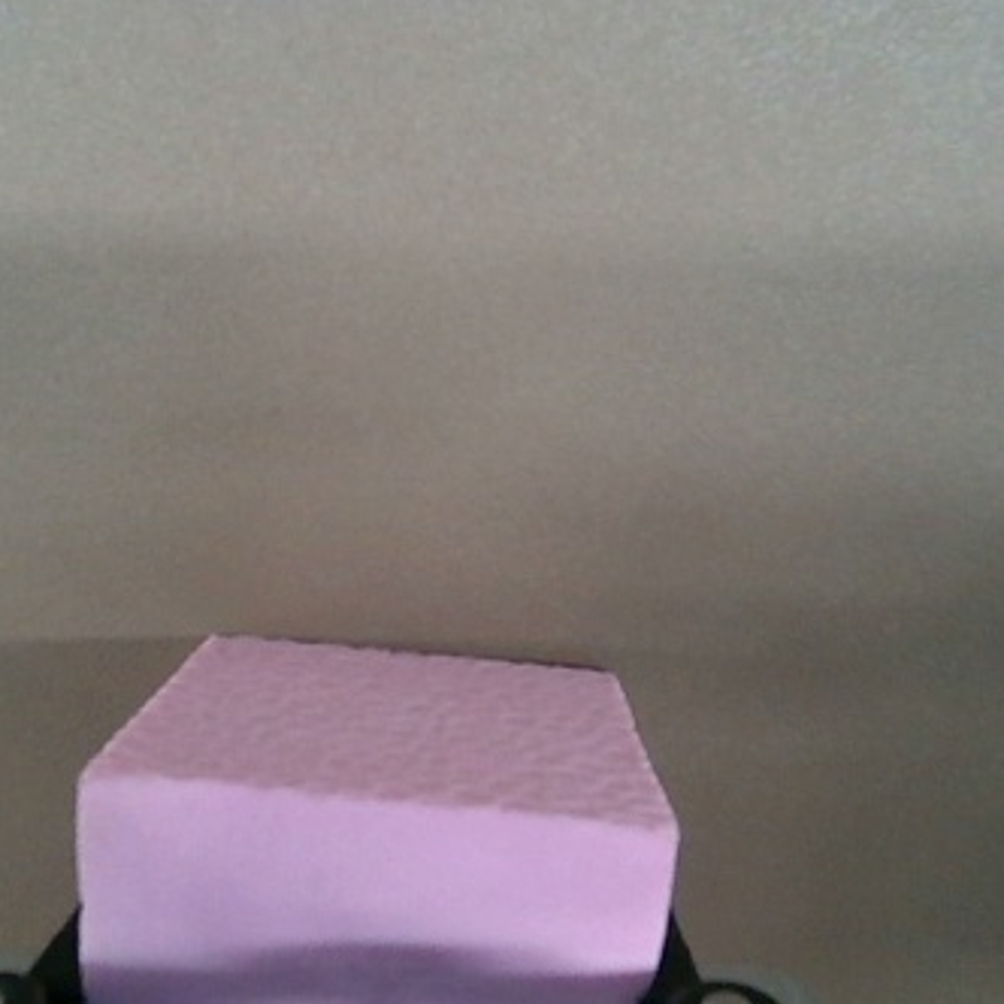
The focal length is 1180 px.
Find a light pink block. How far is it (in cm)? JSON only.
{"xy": [379, 869], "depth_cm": 11.1}
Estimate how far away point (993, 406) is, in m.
0.159
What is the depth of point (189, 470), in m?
0.159
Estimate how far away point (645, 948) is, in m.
0.114
